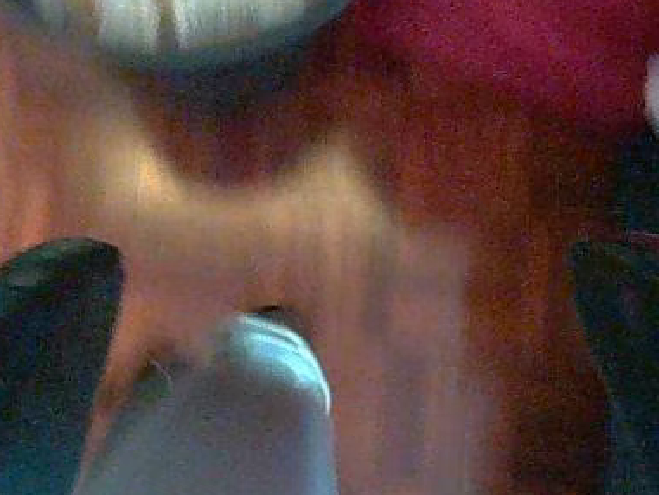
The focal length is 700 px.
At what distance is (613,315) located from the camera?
0.091 metres

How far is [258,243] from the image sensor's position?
2.194 ft

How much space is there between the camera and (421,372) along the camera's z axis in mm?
690

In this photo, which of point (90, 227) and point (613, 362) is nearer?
point (613, 362)

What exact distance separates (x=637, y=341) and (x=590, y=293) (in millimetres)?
13

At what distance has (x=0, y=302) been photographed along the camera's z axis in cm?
7.3

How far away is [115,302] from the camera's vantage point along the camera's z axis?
0.102 m

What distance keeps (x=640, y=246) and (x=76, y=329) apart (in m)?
0.071

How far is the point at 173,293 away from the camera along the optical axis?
0.664 meters

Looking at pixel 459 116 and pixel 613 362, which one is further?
pixel 459 116

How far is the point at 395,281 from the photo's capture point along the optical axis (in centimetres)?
68.6

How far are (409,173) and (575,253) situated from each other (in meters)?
0.586

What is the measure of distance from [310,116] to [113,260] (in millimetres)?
584

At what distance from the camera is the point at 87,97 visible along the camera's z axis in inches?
25.91

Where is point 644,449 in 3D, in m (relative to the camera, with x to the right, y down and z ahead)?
(0.038, 0.024, 0.085)

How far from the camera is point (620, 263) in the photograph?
0.294 ft

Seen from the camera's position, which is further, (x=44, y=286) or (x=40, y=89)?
(x=40, y=89)

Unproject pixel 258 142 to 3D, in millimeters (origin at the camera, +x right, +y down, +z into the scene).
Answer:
(-67, -100, 663)

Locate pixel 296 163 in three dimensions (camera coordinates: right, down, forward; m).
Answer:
(-0.031, -0.081, 0.668)

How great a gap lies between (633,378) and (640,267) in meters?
0.014
